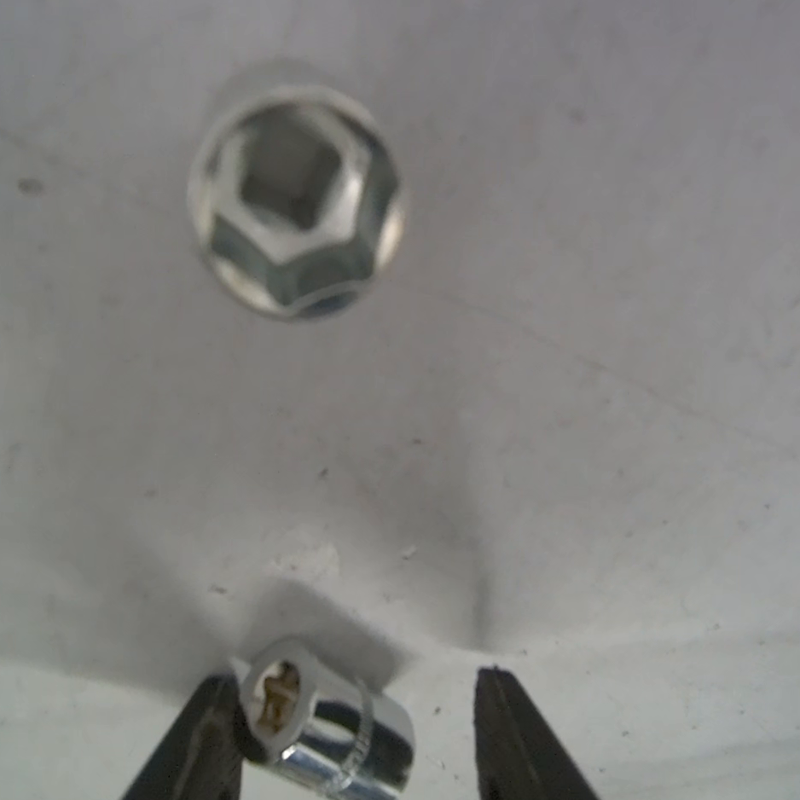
Operator: The short socket seen at (x=328, y=728) length, in metres? Format: JSON
Robot: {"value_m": 0.030}
